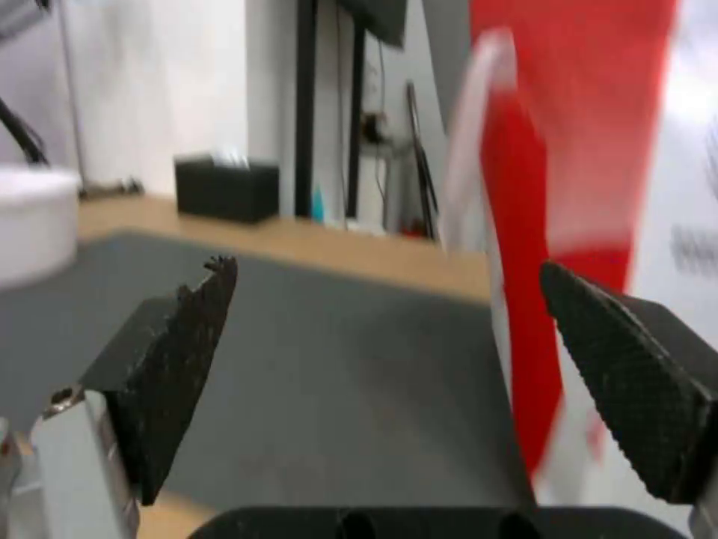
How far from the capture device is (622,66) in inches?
7.32

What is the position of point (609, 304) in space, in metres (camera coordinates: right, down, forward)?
(0.065, 0.007, 0.095)

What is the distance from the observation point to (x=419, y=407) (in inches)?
13.99

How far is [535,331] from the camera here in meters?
0.243

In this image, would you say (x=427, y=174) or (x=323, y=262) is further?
(x=427, y=174)

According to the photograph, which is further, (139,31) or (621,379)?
(139,31)

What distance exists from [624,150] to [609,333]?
0.440ft

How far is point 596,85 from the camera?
0.646 ft

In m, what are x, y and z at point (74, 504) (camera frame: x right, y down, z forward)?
(-0.045, 0.028, 0.057)

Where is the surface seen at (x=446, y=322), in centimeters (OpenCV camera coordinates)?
(12.0, 5.7, 50.4)

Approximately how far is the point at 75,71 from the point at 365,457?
1.160 meters

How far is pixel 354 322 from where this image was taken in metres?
0.483

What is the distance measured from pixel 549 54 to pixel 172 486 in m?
0.335

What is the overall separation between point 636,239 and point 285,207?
0.981 meters

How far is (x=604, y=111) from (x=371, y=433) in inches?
9.68

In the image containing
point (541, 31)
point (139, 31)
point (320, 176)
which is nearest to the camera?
point (541, 31)

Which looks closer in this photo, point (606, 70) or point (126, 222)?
point (606, 70)

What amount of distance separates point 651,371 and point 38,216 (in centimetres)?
63.8

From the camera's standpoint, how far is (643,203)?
0.185 metres

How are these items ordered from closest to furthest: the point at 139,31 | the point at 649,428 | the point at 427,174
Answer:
1. the point at 649,428
2. the point at 139,31
3. the point at 427,174

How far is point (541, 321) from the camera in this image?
0.236 m

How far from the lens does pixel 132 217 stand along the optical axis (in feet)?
2.614

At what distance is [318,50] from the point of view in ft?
3.716
